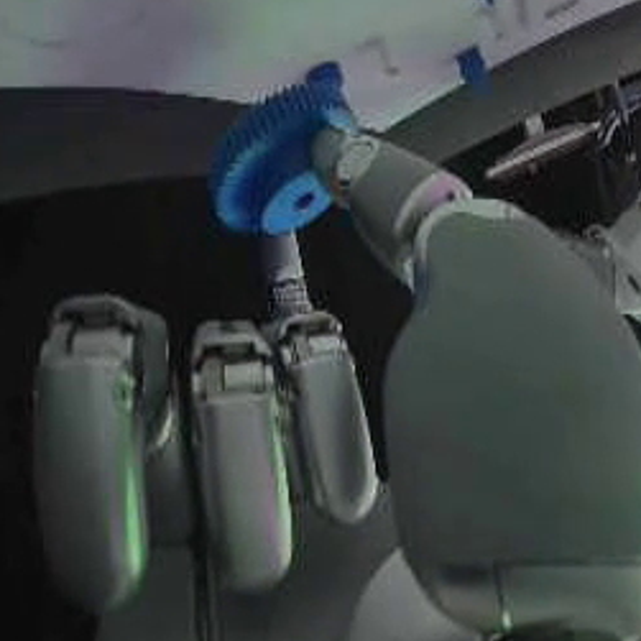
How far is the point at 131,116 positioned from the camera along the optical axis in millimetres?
158

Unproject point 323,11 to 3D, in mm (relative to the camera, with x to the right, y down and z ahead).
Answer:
(-3, -116, 137)

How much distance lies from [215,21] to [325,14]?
53 millimetres

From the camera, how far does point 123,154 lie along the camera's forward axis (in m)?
0.192

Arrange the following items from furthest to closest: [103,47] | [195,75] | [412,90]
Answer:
[412,90]
[195,75]
[103,47]

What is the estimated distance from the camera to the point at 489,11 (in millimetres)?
167

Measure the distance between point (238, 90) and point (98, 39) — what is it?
0.290 feet

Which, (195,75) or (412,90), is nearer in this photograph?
(195,75)

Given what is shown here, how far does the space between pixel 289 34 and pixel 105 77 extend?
87 millimetres

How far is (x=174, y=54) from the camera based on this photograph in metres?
0.129

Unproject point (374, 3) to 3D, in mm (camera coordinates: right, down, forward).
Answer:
(22, -127, 142)

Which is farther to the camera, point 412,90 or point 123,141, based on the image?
point 412,90

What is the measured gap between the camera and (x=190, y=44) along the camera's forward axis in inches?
5.02

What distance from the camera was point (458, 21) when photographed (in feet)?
0.570

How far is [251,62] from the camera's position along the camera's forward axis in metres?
0.157

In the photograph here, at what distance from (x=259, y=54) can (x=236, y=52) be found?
0.014 metres

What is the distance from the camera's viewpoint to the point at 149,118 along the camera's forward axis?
0.168 meters
